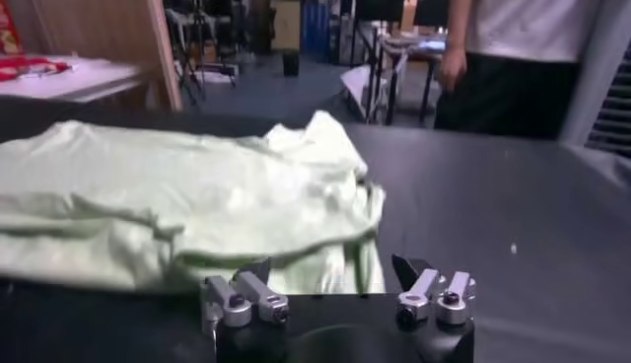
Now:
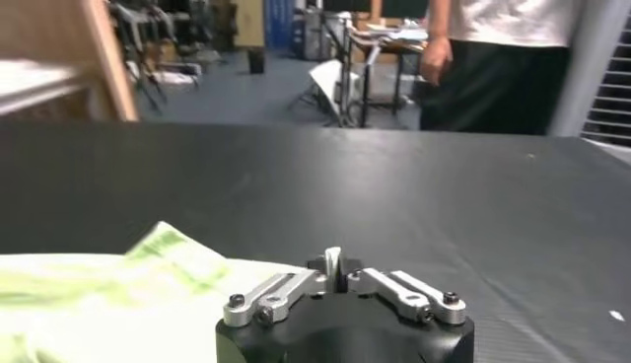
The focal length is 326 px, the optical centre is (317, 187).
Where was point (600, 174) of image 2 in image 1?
[560, 169]
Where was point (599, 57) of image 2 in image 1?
[606, 73]
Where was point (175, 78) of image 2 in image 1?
[214, 77]
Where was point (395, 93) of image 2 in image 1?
[424, 100]
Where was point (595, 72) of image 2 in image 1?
[601, 87]
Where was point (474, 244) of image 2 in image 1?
[436, 206]
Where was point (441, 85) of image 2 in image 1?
[455, 93]
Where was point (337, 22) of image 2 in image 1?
[369, 29]
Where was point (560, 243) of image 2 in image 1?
[501, 210]
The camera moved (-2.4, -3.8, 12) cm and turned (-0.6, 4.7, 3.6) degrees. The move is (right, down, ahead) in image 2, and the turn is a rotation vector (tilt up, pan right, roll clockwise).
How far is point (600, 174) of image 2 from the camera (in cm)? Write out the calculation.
In image 1: (560, 169)
Lens distortion: small
Corrected for the turn = (560, 169) rotated by (0.6, -4.7, -3.6) degrees = (519, 153)
Shift in x = 519 - 600 = -81 px
Pixels from centre = 519 - 317 = 202 px
Depth = (focal length * move right - pixels from centre * move ahead) / shift = (326 * (-2.4) - 202 * 12) / (-81) = (-782.4 - 2424) / (-81) = -3206.4 / (-81) = 39.6 cm
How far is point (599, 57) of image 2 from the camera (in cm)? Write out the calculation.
In image 1: (606, 73)
Lens distortion: small
Corrected for the turn = (606, 73) rotated by (0.6, -4.7, -3.6) degrees = (555, 61)
Shift in x = 555 - 599 = -44 px
Pixels from centre = 555 - 317 = 238 px
Depth = (focal length * move right - pixels from centre * move ahead) / shift = (326 * (-2.4) - 238 * 12) / (-44) = (-782.4 - 2856) / (-44) = -3638.4 / (-44) = 82.7 cm
